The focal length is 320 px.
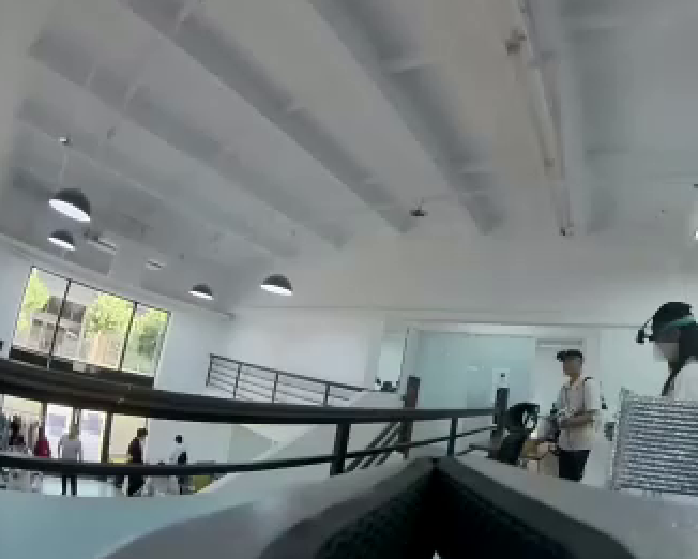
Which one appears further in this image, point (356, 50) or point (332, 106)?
point (332, 106)

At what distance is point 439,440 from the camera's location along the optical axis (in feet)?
7.166

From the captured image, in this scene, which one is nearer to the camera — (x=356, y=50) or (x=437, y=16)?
(x=437, y=16)

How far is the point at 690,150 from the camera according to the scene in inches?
69.49

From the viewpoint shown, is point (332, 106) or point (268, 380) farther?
point (268, 380)

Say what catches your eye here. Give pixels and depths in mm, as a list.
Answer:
- scrubber [681, 446]: 149 mm

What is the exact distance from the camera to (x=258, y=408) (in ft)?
3.745

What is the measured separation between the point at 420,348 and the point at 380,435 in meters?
2.382

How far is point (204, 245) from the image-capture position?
6.310 m

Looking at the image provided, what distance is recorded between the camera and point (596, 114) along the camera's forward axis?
6.607ft

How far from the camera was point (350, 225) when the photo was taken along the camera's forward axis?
17.635 feet

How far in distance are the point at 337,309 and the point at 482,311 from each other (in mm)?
2488

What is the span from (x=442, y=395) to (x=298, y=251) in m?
3.801

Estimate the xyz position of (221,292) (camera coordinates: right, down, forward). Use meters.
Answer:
(-2.798, 0.262, 7.136)

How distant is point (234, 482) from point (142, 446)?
478.3 centimetres

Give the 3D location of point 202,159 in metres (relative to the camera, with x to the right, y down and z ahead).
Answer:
(-1.898, -1.510, 4.018)

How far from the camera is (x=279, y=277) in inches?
194.13

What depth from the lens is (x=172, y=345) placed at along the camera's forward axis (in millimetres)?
6708
